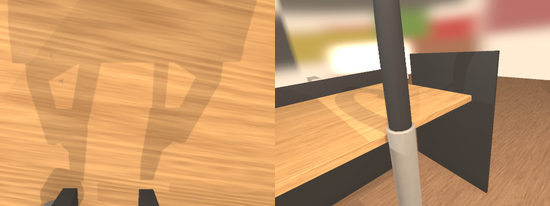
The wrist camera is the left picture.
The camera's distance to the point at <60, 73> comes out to 0.112 meters.
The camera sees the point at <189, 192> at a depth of 0.132 meters.
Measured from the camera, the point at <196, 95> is 0.121 meters away.
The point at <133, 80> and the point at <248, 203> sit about 0.115 meters from each other.
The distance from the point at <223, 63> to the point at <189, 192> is 0.085 meters.
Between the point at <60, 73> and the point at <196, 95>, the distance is 0.079 meters.
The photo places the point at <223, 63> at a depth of 0.118 meters.
